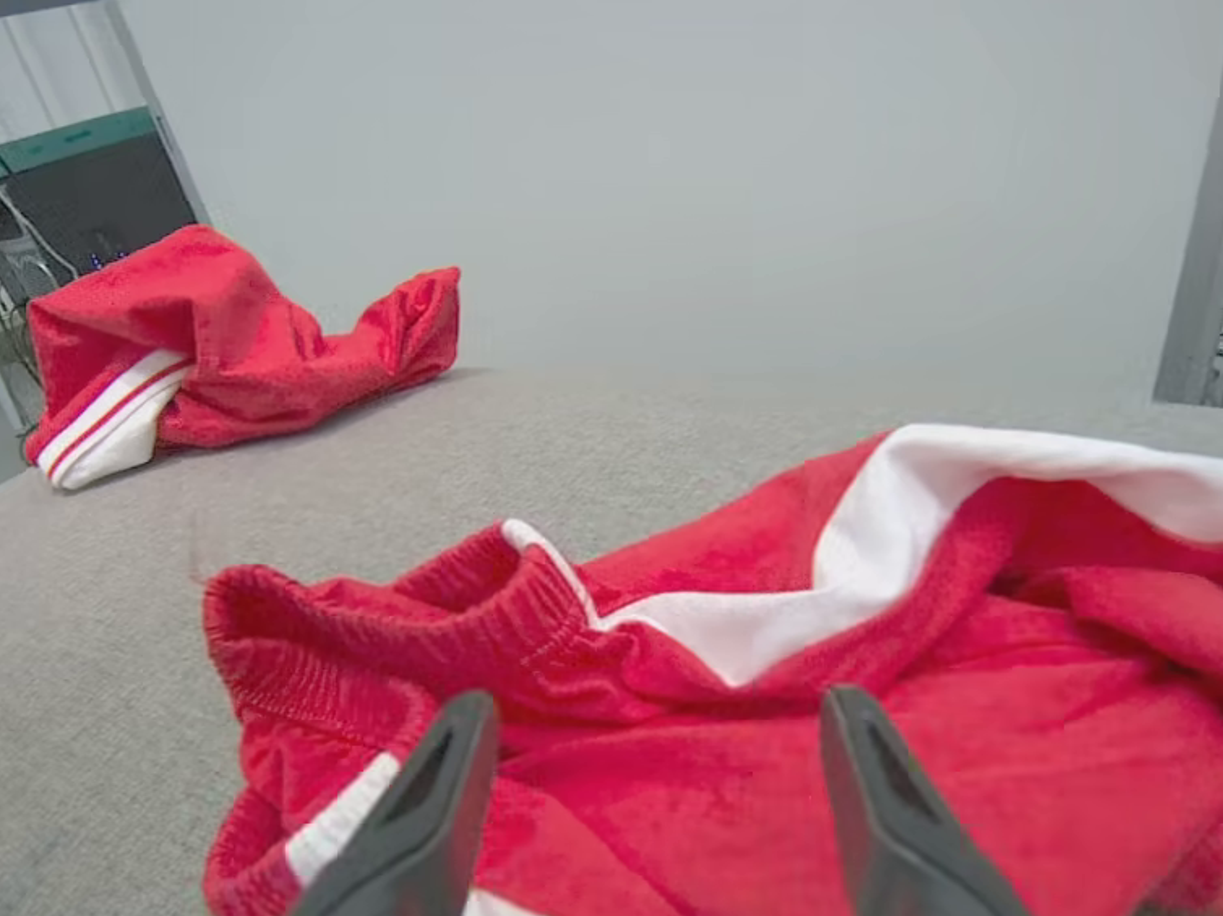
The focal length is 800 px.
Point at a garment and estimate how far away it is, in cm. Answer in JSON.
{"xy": [190, 360], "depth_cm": 39.1}
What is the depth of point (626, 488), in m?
0.30
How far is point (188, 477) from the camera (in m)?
0.38
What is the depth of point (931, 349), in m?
0.61
